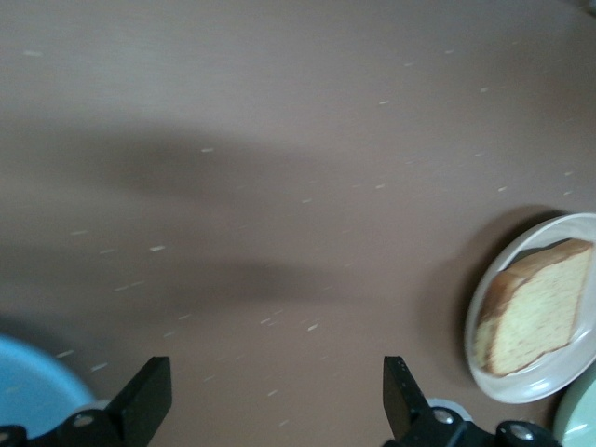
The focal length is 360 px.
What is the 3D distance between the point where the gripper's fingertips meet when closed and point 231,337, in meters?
0.110

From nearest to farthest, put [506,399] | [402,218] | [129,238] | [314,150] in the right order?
[129,238], [314,150], [402,218], [506,399]

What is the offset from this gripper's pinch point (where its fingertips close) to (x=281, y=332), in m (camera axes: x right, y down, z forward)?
(-0.005, 0.019, 0.113)

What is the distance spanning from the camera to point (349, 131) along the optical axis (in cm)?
24.8

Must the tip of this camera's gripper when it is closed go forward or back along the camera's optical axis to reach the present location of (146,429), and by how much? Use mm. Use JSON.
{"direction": "back", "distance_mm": 38}

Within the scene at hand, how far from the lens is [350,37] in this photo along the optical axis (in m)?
0.231

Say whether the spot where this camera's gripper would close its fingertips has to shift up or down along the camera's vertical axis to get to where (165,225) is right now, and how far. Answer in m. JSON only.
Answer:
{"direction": "up", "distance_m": 0.063}

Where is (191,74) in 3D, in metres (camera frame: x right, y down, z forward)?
(-0.064, -0.089, 0.208)

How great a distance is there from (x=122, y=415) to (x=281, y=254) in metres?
0.157

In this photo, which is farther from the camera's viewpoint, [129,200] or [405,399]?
[129,200]

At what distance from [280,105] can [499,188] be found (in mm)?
201

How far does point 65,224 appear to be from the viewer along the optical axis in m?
0.210

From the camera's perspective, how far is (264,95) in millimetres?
224

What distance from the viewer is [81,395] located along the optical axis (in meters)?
0.216

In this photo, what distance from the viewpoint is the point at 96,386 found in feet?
0.792

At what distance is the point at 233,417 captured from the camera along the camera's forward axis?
285mm

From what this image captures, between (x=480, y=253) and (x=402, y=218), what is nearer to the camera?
(x=402, y=218)

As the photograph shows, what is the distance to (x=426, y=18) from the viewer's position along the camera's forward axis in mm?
243

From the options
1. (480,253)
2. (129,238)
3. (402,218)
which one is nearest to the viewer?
(129,238)

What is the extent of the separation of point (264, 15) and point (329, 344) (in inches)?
9.44

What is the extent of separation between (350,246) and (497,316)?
0.132 metres

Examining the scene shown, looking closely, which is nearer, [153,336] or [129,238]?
[129,238]

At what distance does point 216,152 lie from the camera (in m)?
0.225

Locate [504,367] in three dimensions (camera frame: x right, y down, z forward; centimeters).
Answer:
(18.1, 12.5, 31.9)

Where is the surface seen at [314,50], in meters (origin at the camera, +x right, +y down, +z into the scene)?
(0.008, -0.111, 0.226)

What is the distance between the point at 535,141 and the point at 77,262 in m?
0.357

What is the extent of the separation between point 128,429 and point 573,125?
15.11 inches
